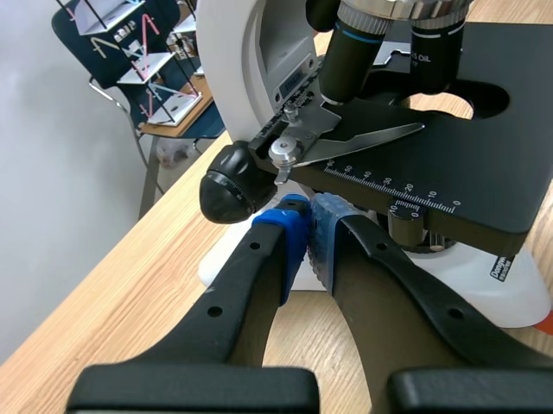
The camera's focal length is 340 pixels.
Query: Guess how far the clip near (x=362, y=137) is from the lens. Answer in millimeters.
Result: 168mm.
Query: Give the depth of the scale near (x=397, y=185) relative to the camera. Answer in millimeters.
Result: Approximately 147mm.
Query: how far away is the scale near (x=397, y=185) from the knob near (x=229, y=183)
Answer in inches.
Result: About 5.1in.
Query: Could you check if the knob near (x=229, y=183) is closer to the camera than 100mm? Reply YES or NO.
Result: NO.
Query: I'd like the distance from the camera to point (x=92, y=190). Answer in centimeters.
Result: Roughly 123.8cm.
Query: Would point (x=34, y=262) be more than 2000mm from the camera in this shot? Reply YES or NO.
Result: NO.
